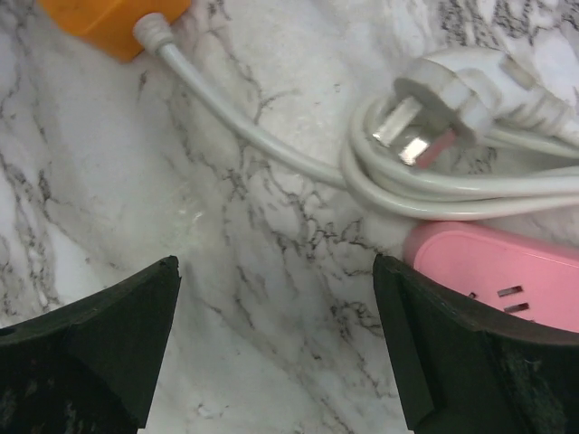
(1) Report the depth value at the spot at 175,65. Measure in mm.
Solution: The depth is 149 mm.
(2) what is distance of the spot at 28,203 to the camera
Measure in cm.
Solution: Somewhere near 16.7 cm.
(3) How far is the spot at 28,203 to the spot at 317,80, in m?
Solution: roughly 0.147 m
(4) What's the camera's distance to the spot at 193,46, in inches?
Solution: The depth is 6.2 in.
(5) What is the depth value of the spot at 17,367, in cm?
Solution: It's roughly 6.3 cm from the lens.
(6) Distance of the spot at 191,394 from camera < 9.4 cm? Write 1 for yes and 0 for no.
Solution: 0
